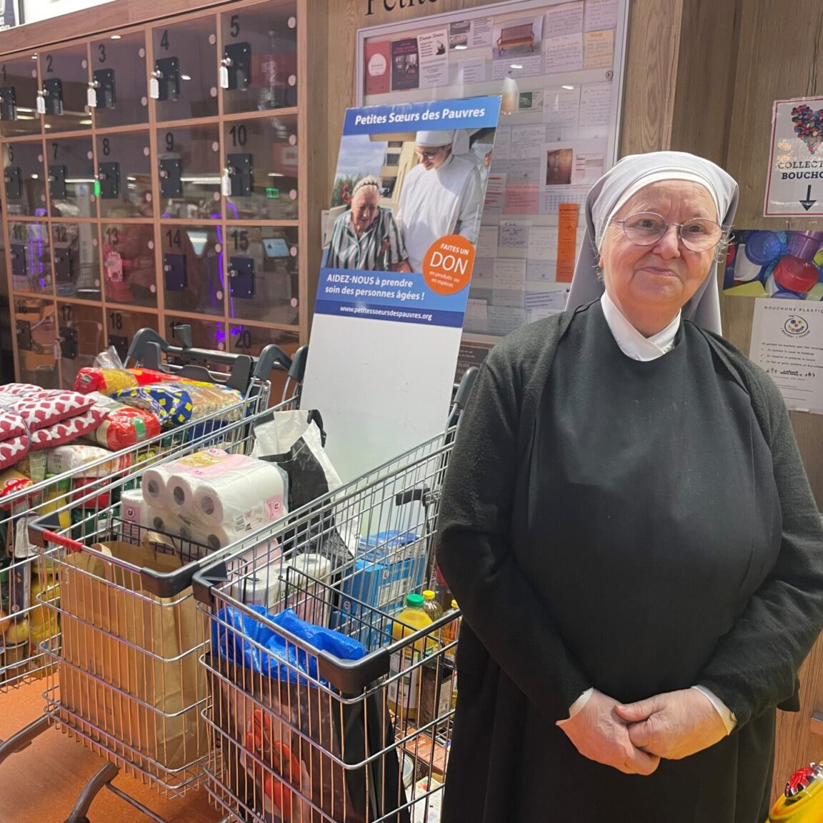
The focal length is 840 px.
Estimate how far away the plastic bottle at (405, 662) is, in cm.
185.6
